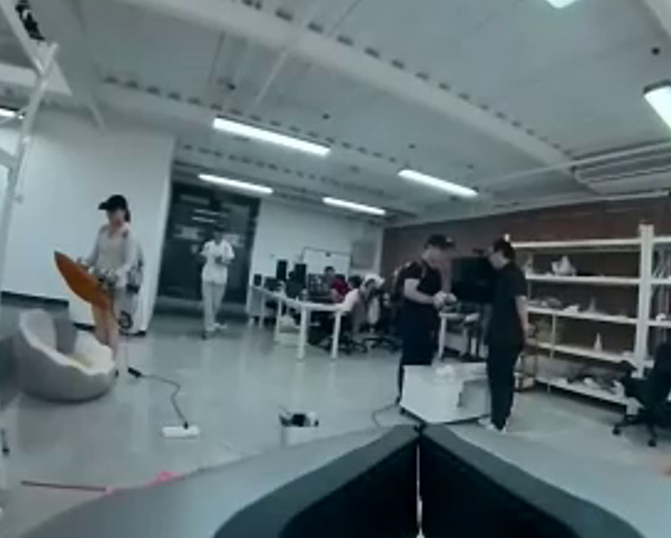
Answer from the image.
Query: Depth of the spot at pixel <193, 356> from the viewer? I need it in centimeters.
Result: 446.5 cm
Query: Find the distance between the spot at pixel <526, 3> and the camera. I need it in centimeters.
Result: 175.4 cm
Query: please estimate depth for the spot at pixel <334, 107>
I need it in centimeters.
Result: 377.2 cm
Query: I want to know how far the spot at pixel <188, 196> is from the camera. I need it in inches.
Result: 239.3 in
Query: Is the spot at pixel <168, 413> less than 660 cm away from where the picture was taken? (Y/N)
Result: Y
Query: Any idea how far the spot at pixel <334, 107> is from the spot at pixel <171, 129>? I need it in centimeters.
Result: 259.7 cm
